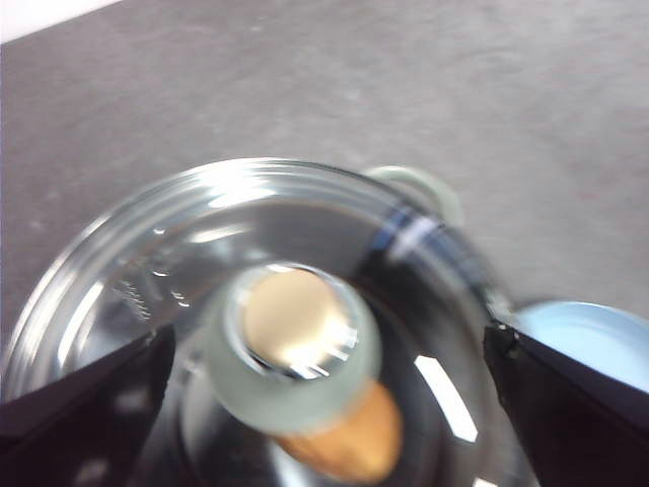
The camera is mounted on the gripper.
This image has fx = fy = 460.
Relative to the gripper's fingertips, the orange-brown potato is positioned 0.9 cm right, 11.0 cm down and 7.2 cm forward.
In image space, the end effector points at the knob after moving down.
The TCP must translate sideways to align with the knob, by 1.4 cm left.
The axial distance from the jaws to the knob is 3.4 cm.
